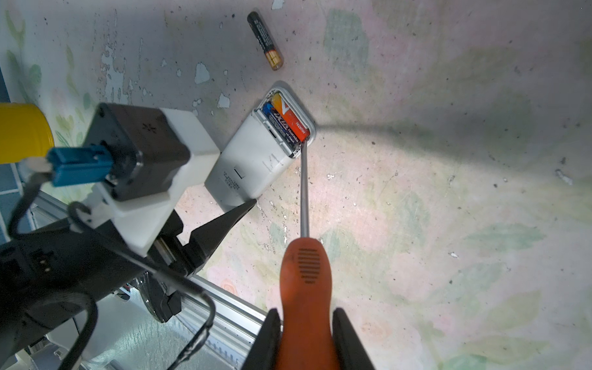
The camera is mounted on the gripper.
[INFO] point (419, 140) distance from point (476, 271) (inches): 4.1
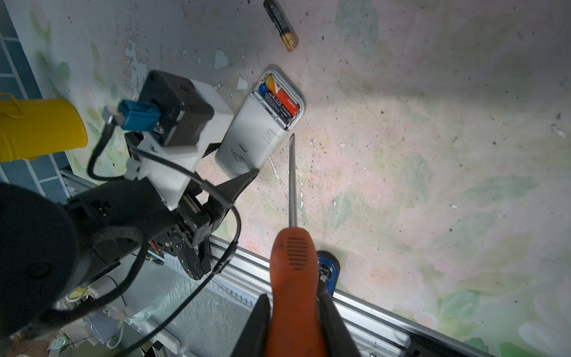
[INFO] point (209, 226) distance from point (308, 224) (inches): 4.8
